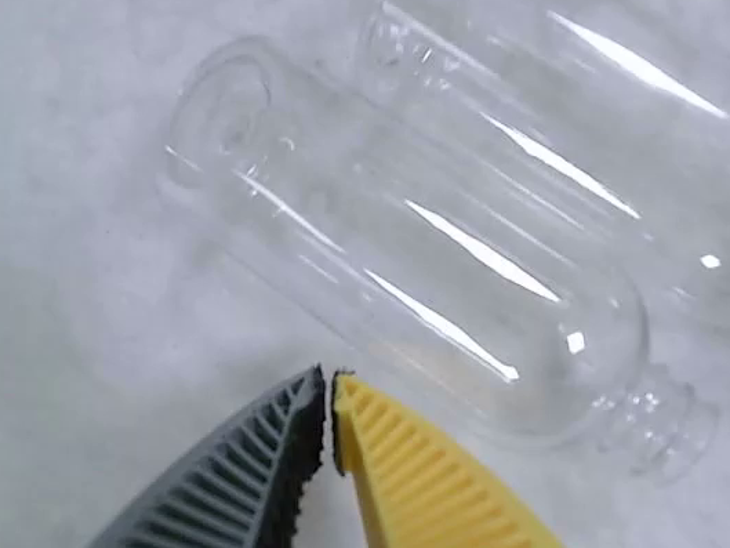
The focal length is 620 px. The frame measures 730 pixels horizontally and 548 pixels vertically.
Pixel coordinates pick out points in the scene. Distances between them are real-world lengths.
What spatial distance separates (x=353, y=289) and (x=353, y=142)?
0.125 ft

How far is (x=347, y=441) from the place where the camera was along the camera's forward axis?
117 mm

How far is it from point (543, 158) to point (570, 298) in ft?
0.114

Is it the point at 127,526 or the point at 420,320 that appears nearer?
the point at 127,526

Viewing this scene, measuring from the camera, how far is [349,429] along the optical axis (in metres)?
0.116

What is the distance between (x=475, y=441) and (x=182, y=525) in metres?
0.076

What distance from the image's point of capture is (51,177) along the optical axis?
175 millimetres

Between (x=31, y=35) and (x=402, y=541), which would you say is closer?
(x=402, y=541)

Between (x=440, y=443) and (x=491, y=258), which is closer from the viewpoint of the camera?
(x=440, y=443)

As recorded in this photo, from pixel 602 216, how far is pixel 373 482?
0.283 ft

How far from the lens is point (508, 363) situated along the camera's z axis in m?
0.145

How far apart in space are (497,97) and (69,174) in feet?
0.384

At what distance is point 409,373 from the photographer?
14.8 centimetres

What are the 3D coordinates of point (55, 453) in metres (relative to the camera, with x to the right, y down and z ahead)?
(-0.080, 0.046, 0.161)

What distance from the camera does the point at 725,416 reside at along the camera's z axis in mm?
136

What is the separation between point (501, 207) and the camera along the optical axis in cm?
15.1

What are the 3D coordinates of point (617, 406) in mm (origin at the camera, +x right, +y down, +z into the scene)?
(57, 30, 140)

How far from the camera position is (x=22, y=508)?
160 mm

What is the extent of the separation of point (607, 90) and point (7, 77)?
0.545ft

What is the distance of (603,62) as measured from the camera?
15.3 cm

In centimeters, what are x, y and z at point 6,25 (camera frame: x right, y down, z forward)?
(-10.6, -7.3, 18.7)
